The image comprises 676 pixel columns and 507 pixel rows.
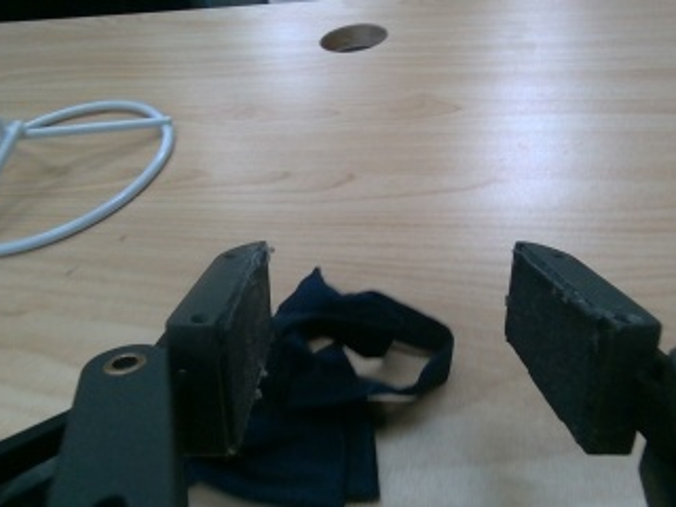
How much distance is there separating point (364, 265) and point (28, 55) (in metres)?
0.403

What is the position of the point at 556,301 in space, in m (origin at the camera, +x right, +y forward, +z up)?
(0.040, 0.081, -0.009)

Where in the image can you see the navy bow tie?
(330, 358)

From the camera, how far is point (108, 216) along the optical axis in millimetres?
226

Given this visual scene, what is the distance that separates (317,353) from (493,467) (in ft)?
0.190

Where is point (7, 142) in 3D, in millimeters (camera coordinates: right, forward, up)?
(-167, 237, 56)

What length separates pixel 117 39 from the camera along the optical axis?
40.4 centimetres

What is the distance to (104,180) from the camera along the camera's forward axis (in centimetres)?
24.8

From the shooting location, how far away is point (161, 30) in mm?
399

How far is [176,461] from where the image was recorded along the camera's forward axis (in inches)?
2.05

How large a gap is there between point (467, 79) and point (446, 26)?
78mm

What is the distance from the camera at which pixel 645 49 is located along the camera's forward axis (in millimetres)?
260

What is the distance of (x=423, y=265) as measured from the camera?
175mm

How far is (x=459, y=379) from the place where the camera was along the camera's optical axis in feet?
0.465

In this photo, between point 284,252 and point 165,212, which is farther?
point 165,212

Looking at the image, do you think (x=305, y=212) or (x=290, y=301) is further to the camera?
(x=305, y=212)

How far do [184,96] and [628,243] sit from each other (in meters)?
0.267

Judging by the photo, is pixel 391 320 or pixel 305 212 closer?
pixel 391 320
